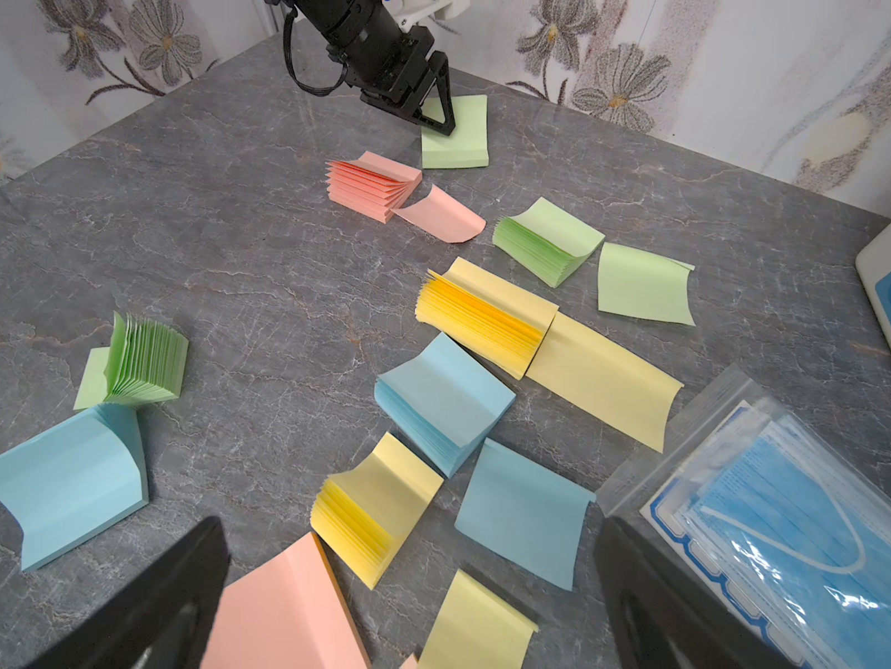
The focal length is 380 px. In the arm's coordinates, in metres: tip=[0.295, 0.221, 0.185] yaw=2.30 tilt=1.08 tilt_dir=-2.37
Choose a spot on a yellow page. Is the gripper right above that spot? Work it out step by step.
Yellow page: at (479, 625)
Spot straight below the gripper: (428, 583)
Gap right in the picture ≈ 0.030 m
Gap up in the picture ≈ -0.020 m
Picture right, in the arm's axes = (cos(yaw), sin(yaw)) = (cos(2.30), sin(2.30)) = (-0.666, 0.746)
Picture up, in the arm's axes = (-sin(yaw), cos(yaw)) = (-0.746, -0.666)
Move = gap right × picture right + gap up × picture up = 0.030 × (-0.666, 0.746) + (-0.020) × (-0.746, -0.666) = (-0.005, 0.036) m
Target = tip + move = (0.295, 0.221) + (-0.005, 0.036) = (0.290, 0.257) m
Length of the move = √((-0.005)² + 0.036²) = 0.036 m
Lined up (within 0.02 m)? 0.036 ≥ 0.02, so no
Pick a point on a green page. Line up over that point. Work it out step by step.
Green page: at (644, 284)
Spot straight below the gripper: (428, 583)
Gap right in the picture ≈ 0.204 m
Gap up in the picture ≈ 0.220 m
Picture right, in the arm's axes = (cos(yaw), sin(yaw)) = (cos(2.30), sin(2.30)) = (-0.666, 0.746)
Picture up, in the arm's axes = (-sin(yaw), cos(yaw)) = (-0.746, -0.666)
Move = gap right × picture right + gap up × picture up = 0.204 × (-0.666, 0.746) + 0.220 × (-0.746, -0.666) = (-0.300, 0.006) m
Target = tip + move = (0.295, 0.221) + (-0.300, 0.006) = (-0.005, 0.227) m
Length of the move = √((-0.300)² + 0.006²) = 0.300 m
Already lined up (within 0.02 m)? 0.300 ≥ 0.02, so no
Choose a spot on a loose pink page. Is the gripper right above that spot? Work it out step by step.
Loose pink page: at (440, 214)
Spot straight below the gripper: (428, 583)
Gap right in the picture ≈ 0.018 m
Gap up in the picture ≈ 0.318 m
Picture right, in the arm's axes = (cos(yaw), sin(yaw)) = (cos(2.30), sin(2.30)) = (-0.666, 0.746)
Picture up, in the arm's axes = (-sin(yaw), cos(yaw)) = (-0.746, -0.666)
Move = gap right × picture right + gap up × picture up = 0.018 × (-0.666, 0.746) + 0.318 × (-0.746, -0.666) = (-0.249, -0.198) m
Target = tip + move = (0.295, 0.221) + (-0.249, -0.198) = (0.046, 0.023) m
Length of the move = √((-0.249)² + (-0.198)²) = 0.318 m
Lined up (within 0.02 m)? 0.318 ≥ 0.02, so no
